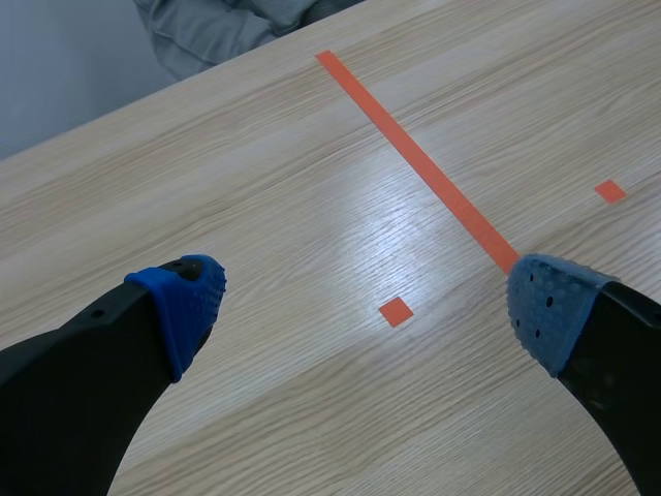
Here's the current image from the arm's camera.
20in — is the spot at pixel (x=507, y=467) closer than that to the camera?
yep
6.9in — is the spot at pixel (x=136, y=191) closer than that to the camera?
nope
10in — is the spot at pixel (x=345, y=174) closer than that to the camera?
nope
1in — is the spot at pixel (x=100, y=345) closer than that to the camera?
nope
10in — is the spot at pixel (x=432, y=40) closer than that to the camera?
nope
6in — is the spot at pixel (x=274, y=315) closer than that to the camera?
nope
